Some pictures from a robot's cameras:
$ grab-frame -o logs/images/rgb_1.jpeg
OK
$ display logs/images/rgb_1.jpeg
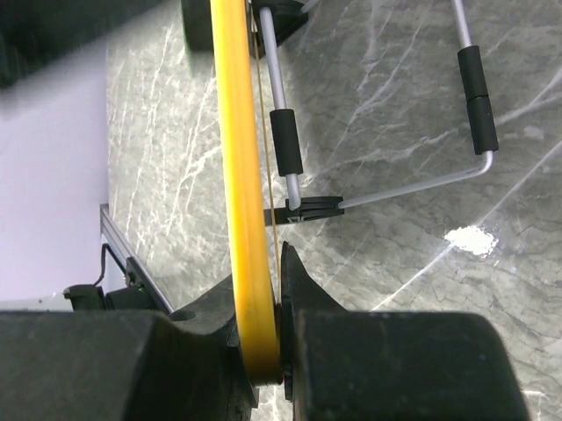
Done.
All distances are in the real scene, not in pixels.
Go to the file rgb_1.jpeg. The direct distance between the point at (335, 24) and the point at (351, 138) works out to 3.2 inches.
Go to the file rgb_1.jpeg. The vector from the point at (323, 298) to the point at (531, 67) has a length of 6.2 inches.
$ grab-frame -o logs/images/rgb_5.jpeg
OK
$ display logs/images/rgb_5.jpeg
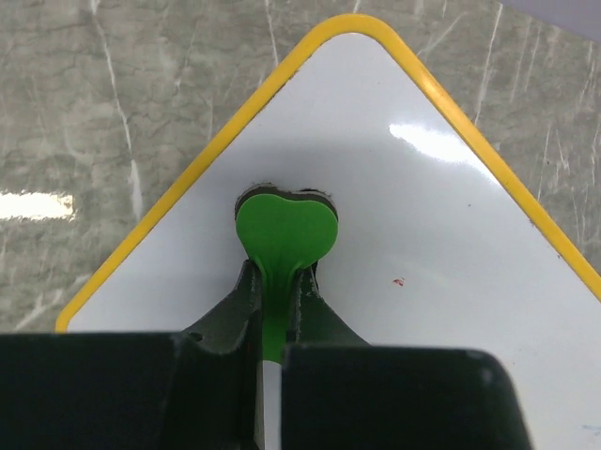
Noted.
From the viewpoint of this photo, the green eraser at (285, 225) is 4.9 inches away.
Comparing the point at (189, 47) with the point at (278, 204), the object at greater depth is the point at (189, 47).
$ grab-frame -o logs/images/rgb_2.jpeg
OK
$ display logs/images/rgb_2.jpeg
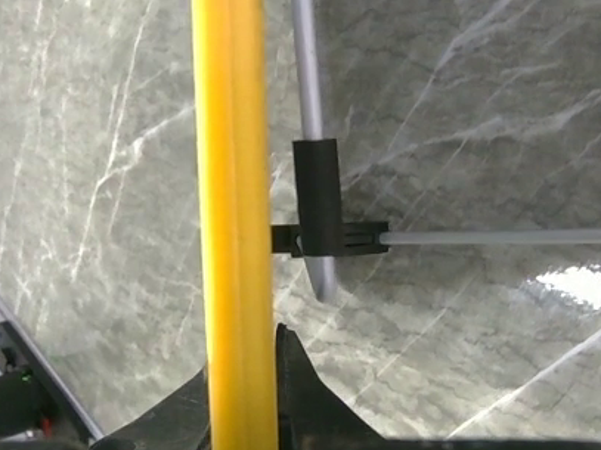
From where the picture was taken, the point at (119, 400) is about 18.0 inches away.
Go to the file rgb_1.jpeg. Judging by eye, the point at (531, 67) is 6.4 inches from the camera.
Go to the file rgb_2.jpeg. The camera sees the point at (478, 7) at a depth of 8.1 inches.
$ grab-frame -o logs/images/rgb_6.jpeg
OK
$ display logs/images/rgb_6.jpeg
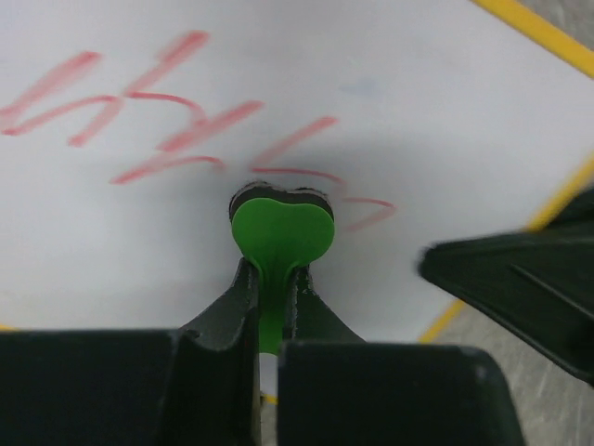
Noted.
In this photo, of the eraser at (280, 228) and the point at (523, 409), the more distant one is the point at (523, 409).
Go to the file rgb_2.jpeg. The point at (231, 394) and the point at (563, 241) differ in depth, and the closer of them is the point at (231, 394).
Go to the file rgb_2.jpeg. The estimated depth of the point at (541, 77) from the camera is 7.7 inches.
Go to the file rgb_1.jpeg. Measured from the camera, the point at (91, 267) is 33.5 inches away.
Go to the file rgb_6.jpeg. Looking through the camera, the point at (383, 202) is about 5.6 inches away.
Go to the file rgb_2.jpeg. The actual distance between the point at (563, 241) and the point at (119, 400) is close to 14.8 inches.
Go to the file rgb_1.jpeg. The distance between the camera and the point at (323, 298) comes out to 3.4 inches.
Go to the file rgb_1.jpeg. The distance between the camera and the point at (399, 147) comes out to 8.6 inches.
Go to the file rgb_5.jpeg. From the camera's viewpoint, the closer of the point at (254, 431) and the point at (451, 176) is the point at (254, 431).
